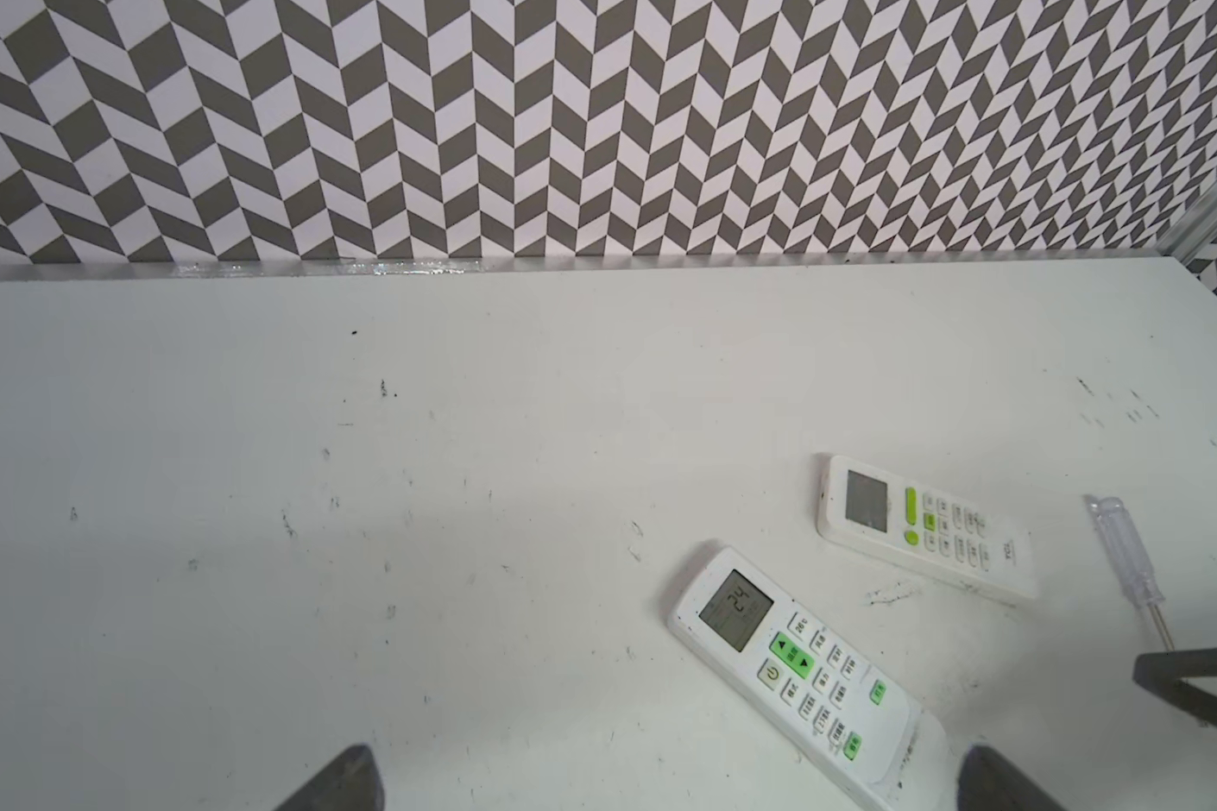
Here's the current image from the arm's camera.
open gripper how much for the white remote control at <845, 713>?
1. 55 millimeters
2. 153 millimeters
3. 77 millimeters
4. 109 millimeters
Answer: 1. 55 millimeters
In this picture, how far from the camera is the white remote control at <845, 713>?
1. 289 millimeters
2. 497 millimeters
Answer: 1. 289 millimeters
